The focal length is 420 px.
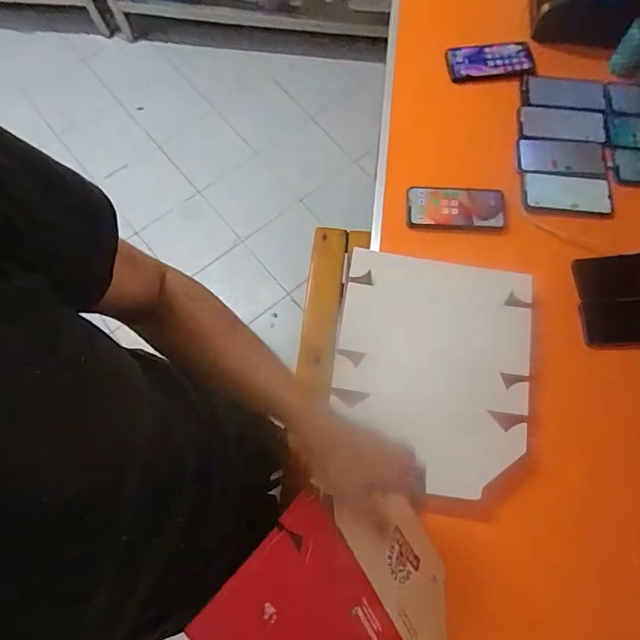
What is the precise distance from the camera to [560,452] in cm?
76.2

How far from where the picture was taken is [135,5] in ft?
6.661

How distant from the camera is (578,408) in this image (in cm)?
74.2

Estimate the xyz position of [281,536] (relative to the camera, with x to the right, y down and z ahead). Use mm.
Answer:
(-35, 214, 396)

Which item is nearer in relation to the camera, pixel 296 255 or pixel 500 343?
pixel 500 343

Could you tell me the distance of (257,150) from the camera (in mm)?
2098

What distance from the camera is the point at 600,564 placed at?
0.662 metres

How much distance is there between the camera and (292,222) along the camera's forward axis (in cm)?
170.7

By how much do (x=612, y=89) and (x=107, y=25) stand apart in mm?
2172

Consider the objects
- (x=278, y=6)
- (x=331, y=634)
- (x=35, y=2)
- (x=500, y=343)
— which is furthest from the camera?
(x=35, y=2)

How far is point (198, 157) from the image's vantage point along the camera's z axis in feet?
7.020

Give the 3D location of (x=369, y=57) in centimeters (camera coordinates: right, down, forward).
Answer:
(23.6, -113.1, 193.9)

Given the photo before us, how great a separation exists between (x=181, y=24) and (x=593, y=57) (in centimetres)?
182.5

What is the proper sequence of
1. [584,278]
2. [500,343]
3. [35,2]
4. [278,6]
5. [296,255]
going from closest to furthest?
[500,343] → [584,278] → [296,255] → [278,6] → [35,2]

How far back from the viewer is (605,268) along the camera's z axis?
68.2cm

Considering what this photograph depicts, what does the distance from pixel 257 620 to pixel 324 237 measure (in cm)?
102.1

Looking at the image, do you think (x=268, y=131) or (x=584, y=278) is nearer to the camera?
(x=584, y=278)

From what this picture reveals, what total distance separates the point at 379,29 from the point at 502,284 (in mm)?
1646

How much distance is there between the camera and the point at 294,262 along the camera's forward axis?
1.661 metres

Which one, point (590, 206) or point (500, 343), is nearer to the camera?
point (500, 343)

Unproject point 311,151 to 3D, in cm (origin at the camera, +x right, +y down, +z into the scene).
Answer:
(-2.0, -77.0, 205.7)

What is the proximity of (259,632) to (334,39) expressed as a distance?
215.0cm

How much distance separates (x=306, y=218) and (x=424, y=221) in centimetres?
105.1
